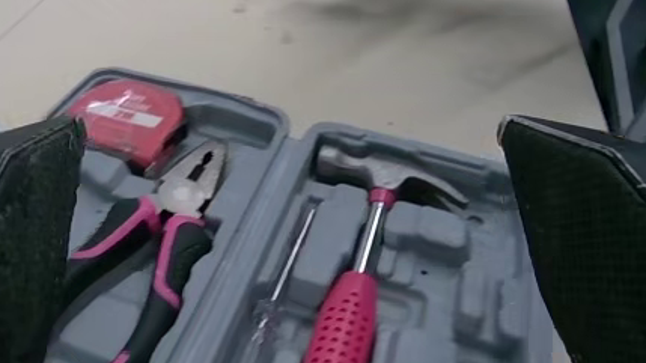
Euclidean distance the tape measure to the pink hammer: 160 millimeters
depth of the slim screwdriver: 219 millimeters
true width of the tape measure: 56 millimeters
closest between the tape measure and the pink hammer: The pink hammer
